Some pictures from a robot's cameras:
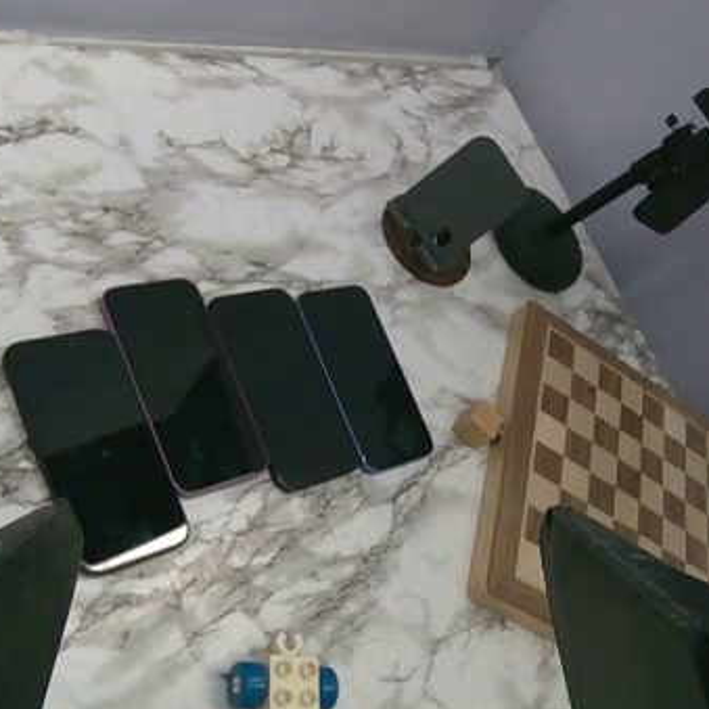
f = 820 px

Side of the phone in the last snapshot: left.
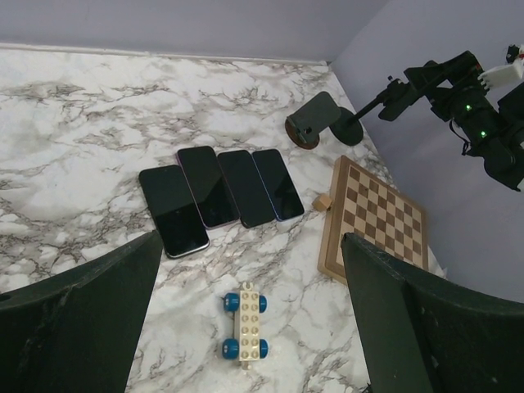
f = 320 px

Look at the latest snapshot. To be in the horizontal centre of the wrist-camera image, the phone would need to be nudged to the right.
